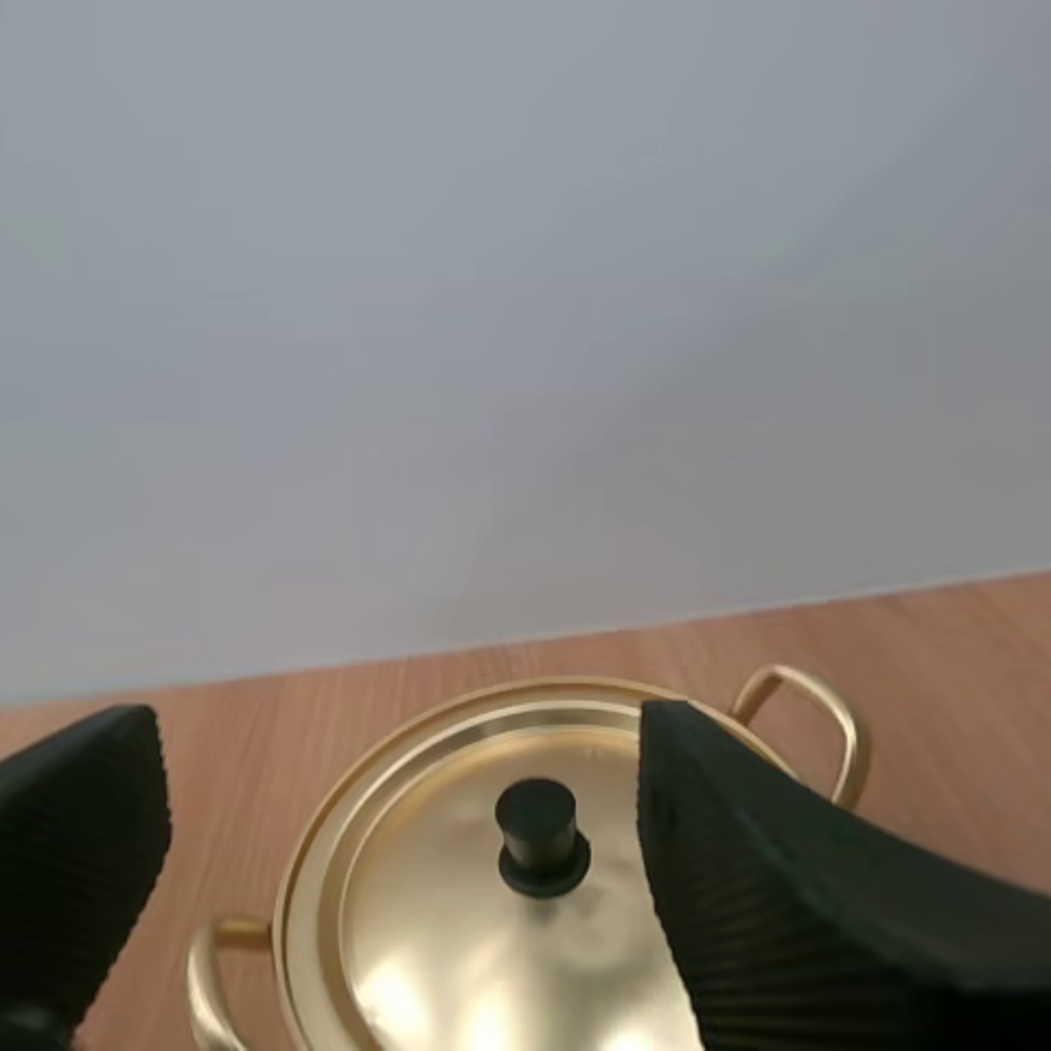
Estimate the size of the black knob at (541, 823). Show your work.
Real size ≈ 3.2 cm
Endpoints: (538, 777), (547, 895)
Apparent size = sqrt((547 - 538)^2 + (895 - 777)^2) = 118 px
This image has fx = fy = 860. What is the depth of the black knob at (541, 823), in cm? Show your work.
Distance from the camera = focal length * real size / apparent size = 860 * 3.2 / 118 = 23.3 cm
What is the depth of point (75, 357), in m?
0.356
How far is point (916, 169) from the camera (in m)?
0.338
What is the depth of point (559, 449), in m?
0.400
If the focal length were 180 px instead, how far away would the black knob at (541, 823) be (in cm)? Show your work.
Distance from the camera = focal length * real size / apparent size = 180 * 3.2 / 118 = 4.9 cm
